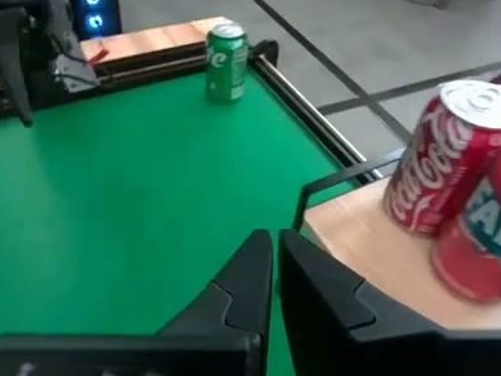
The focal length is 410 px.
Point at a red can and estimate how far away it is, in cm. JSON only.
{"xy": [467, 127], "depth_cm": 27.0}
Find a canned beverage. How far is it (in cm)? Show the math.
Pixel: (227, 40)
Edges: (226, 102), (228, 23)
Size in the image = √((228 - 226)² + (102 - 23)²) = 79 px
True size ≈ 12.5 cm
Distance from the camera = focal length · true size / size in the image = 410 · 12.5 / 79 = 64.9 cm
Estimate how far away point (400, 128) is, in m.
1.988
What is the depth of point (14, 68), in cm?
28.3
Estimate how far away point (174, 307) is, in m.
0.446
